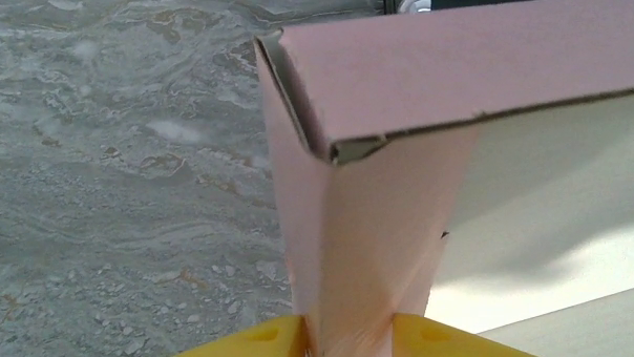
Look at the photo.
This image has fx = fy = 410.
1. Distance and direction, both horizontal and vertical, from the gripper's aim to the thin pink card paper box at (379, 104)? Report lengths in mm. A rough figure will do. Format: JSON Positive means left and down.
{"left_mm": -4, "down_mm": -58}
